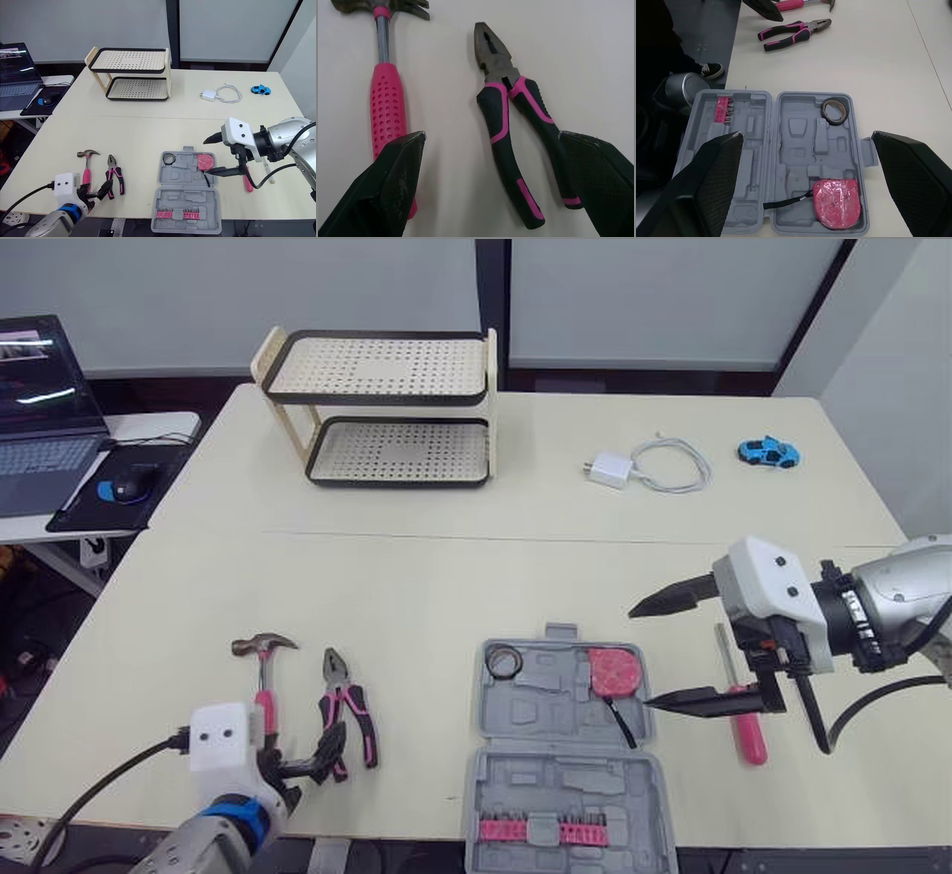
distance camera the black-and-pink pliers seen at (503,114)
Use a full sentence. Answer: The depth of the black-and-pink pliers seen at (503,114) is 130 millimetres.
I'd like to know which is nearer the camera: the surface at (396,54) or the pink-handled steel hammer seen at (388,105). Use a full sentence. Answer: In this photo, of the surface at (396,54) and the pink-handled steel hammer seen at (388,105), the one closer to the camera is the pink-handled steel hammer seen at (388,105).
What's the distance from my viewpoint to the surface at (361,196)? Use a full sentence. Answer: From the viewpoint of this photo, the surface at (361,196) is 55 millimetres away.
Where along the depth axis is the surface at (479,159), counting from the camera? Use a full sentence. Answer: The camera is separated from the surface at (479,159) by 136 millimetres.
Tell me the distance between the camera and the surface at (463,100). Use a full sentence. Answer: Looking through the camera, the surface at (463,100) is about 151 millimetres away.
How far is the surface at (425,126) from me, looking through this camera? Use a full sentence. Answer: Measured from the camera, the surface at (425,126) is 139 millimetres away.
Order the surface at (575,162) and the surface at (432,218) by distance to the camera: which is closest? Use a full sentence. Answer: Between the surface at (575,162) and the surface at (432,218), the one closer to the camera is the surface at (575,162).
